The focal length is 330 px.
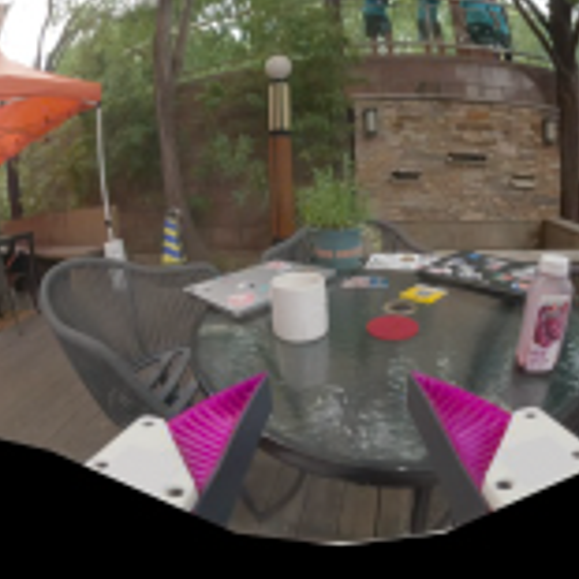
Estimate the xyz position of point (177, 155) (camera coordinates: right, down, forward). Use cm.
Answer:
(-127.9, -141.2, 321.7)

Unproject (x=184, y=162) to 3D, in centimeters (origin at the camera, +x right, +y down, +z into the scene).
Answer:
(-119.0, -133.6, 325.8)

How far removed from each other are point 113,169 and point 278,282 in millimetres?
3823

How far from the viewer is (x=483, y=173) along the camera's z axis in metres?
2.929

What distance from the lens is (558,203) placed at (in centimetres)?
283.3

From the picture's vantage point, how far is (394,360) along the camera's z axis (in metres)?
0.443

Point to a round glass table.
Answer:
(341, 394)

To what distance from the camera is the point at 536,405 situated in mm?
284

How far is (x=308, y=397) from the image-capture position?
0.387 m

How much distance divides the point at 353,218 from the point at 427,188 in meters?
2.762

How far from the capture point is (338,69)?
244.3cm

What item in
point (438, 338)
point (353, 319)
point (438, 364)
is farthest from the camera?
point (353, 319)

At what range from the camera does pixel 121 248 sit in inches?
120.88

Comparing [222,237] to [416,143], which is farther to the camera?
[222,237]

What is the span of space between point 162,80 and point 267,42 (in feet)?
3.924

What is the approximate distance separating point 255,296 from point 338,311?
0.565 ft

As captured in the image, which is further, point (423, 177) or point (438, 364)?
point (423, 177)

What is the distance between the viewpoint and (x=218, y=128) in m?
3.036
